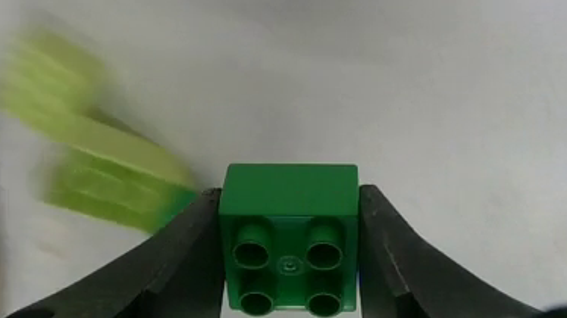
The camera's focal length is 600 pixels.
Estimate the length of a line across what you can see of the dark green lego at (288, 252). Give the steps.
Actual size ≈ 3.3 cm
Opposite edges: (287, 307), (290, 163)
Apparent size = √((290 − 287)² + (307 − 163)²) = 144 px
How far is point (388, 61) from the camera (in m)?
0.215
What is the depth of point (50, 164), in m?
0.253
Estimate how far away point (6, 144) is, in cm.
25.4
